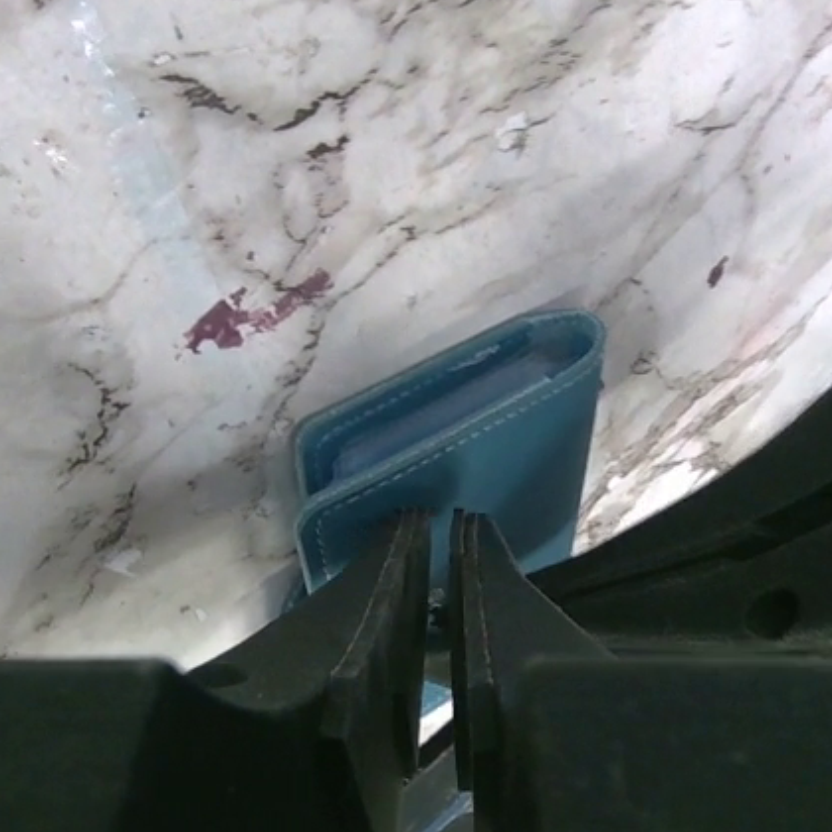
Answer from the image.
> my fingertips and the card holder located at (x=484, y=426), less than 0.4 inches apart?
no
